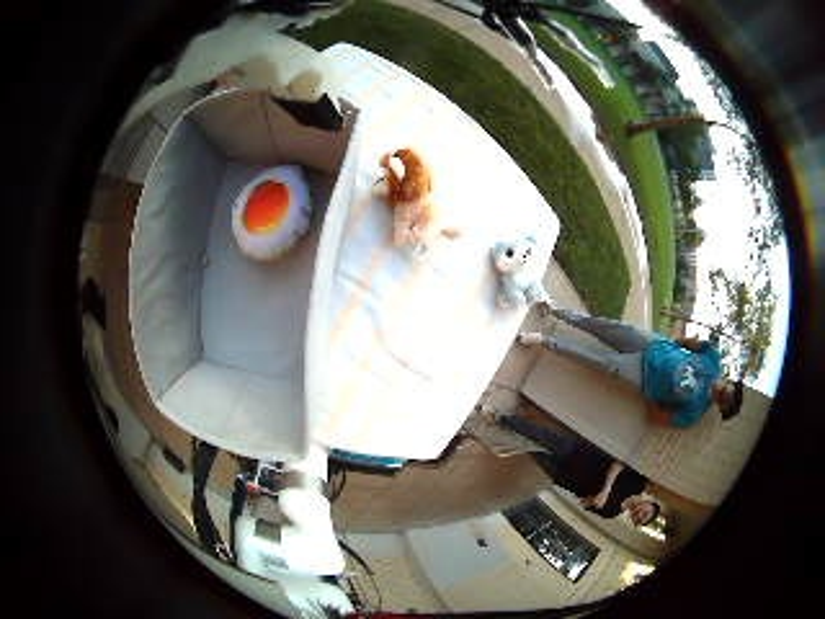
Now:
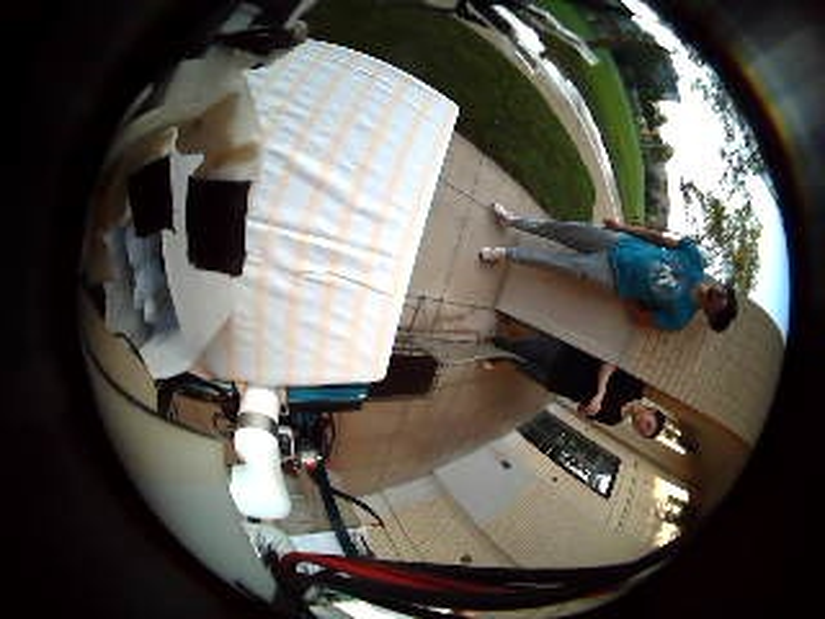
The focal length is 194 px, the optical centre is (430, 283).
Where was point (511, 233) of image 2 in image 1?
[550, 320]
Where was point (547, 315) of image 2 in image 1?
[569, 407]
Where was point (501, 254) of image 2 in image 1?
[536, 339]
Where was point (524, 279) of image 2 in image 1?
[553, 366]
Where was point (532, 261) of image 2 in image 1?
[568, 353]
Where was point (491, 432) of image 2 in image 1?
[476, 507]
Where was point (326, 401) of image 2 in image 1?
[364, 464]
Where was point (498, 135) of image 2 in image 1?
hidden
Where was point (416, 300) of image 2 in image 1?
hidden
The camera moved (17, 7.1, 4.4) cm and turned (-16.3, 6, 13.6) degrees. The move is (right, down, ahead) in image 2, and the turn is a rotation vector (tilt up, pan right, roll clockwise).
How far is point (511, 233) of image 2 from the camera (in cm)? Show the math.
Match in image 1: (550, 320)
Lens distortion: too large to triangulate
Estimated depth ≈ 166.6 cm
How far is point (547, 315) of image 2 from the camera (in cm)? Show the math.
Match in image 1: (569, 407)
Lens distortion: too large to triangulate
Estimated depth ≈ 136.7 cm
